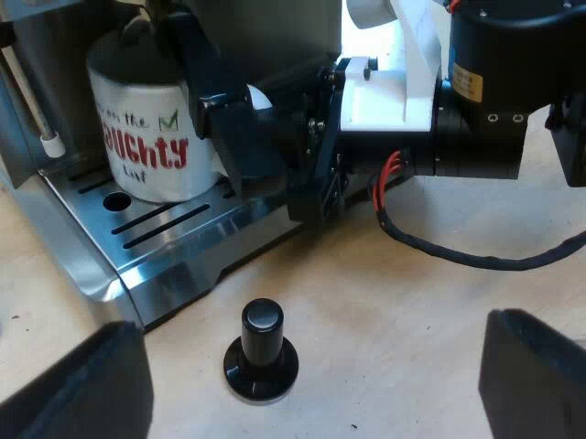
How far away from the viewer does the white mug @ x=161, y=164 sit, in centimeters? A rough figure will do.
The camera is 36 cm from the white mug @ x=161, y=164.
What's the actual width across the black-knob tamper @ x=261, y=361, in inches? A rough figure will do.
2 in, roughly.
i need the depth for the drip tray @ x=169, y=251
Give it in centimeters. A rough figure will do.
About 37 cm from the camera.
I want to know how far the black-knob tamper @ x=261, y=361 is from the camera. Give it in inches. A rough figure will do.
It's roughly 14 in from the lens.
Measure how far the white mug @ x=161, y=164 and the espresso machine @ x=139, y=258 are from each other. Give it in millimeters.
~63 mm
